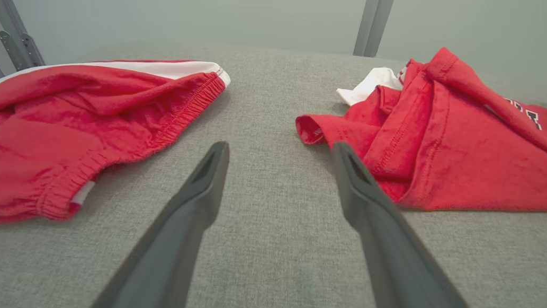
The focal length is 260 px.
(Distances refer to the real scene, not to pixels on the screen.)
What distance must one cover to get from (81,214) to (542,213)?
1.113 ft

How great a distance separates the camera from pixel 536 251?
173 millimetres

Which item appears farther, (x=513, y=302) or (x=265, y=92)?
(x=265, y=92)

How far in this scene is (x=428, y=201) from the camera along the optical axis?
18.7 cm

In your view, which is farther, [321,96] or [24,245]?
[321,96]

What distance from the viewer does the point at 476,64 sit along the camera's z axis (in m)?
0.710

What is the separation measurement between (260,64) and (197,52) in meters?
0.105

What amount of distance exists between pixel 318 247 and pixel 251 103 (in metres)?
0.161

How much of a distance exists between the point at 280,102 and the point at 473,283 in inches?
8.37

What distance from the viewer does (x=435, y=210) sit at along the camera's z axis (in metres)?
0.191

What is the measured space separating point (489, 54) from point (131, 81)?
89.1 cm

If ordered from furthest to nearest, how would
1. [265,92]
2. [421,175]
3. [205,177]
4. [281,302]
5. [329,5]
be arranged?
[329,5] > [265,92] > [421,175] > [281,302] > [205,177]

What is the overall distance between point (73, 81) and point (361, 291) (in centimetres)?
27.1

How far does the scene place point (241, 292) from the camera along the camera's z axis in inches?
5.96

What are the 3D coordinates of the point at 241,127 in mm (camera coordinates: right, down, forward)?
(-30, -25, 242)

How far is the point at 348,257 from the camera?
6.58 inches

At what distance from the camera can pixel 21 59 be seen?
70.9cm

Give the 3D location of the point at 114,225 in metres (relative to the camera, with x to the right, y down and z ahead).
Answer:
(-0.106, 0.047, 0.172)

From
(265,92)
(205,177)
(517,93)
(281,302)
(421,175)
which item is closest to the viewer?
(205,177)

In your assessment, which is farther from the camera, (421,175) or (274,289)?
(421,175)

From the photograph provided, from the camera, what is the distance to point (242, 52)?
0.383 meters

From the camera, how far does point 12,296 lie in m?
0.141

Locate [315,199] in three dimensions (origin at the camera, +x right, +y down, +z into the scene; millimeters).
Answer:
(31, 33, 193)
